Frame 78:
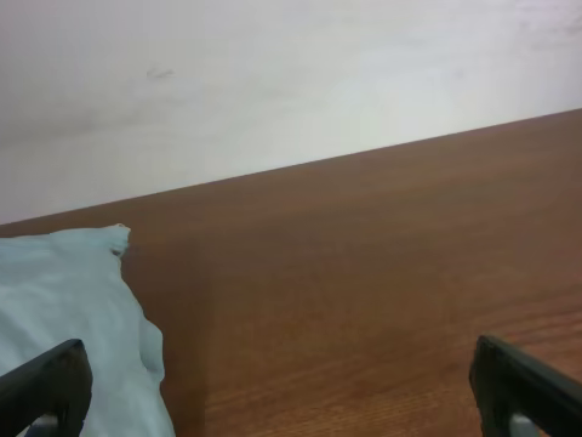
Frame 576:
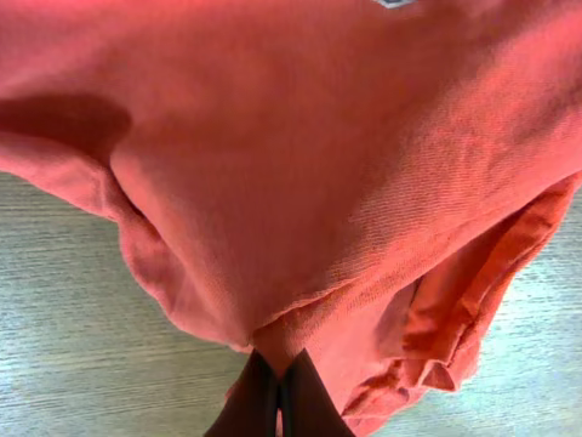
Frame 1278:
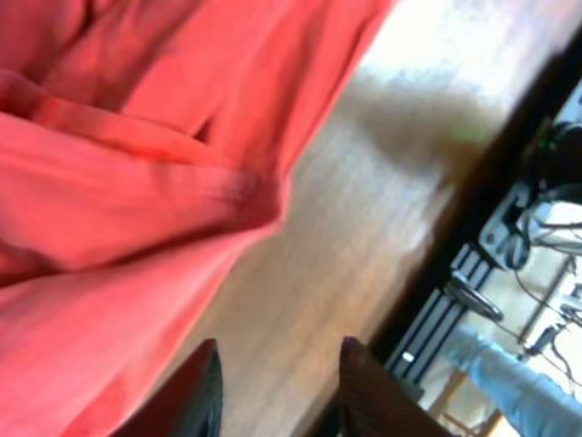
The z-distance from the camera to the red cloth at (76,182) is 0.195 m.
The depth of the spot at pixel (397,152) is 0.293 m.
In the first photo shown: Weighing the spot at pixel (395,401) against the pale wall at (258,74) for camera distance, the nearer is the spot at pixel (395,401).
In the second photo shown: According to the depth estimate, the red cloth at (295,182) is 0.144 m from the camera.
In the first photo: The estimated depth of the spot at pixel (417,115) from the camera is 0.639 m.
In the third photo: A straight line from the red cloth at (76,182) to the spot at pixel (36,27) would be 0.071 m long.
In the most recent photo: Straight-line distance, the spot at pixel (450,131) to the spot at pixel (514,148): 0.076 m.
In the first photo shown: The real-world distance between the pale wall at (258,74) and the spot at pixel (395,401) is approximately 0.458 m.
